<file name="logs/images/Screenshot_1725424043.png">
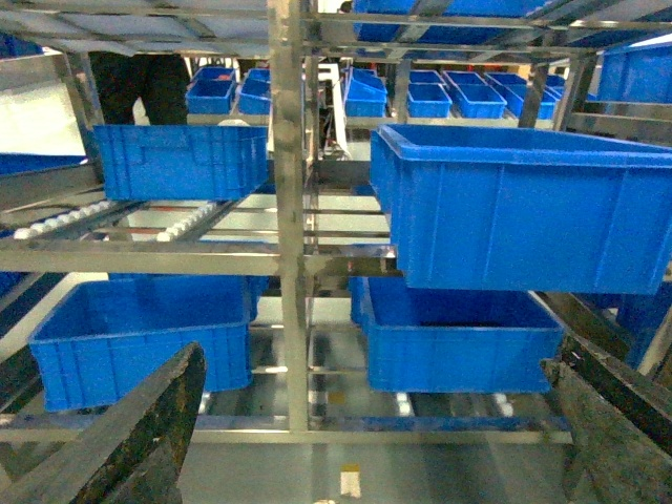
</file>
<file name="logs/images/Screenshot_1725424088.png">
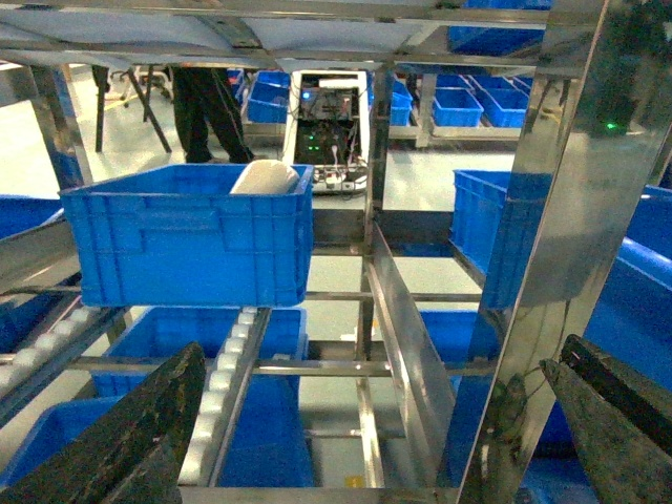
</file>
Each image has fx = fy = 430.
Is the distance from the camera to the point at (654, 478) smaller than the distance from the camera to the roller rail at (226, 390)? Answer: yes
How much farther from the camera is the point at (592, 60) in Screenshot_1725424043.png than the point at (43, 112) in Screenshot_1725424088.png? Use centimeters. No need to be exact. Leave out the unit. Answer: 29
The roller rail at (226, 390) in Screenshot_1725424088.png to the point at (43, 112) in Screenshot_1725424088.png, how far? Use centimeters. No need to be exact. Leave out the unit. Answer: 77
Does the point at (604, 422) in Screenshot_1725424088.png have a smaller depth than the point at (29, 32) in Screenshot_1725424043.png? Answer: yes
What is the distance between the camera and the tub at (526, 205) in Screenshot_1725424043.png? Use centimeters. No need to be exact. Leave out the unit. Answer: 48
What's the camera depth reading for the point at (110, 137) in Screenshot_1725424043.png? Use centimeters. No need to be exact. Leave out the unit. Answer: 90
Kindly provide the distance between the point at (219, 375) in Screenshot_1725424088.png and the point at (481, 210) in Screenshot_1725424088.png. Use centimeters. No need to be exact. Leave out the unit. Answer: 56
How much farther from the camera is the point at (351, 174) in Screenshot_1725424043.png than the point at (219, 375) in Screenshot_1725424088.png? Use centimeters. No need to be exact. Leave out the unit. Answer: 87
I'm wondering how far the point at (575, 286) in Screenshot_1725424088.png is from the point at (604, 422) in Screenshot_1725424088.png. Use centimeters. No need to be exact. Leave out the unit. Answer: 11
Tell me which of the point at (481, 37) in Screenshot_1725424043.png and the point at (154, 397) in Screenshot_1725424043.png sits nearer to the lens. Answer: point at (154, 397) in Screenshot_1725424043.png
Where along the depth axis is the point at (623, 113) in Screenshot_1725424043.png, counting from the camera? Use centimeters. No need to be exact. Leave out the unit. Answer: 105
